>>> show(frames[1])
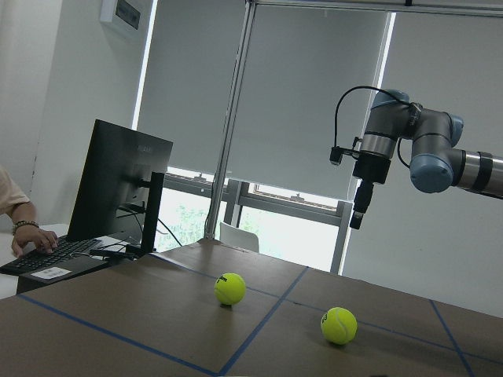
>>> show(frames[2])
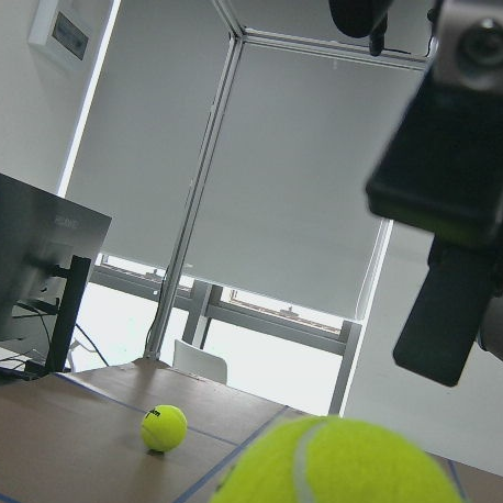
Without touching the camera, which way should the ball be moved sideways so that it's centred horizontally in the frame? right
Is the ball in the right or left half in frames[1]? right
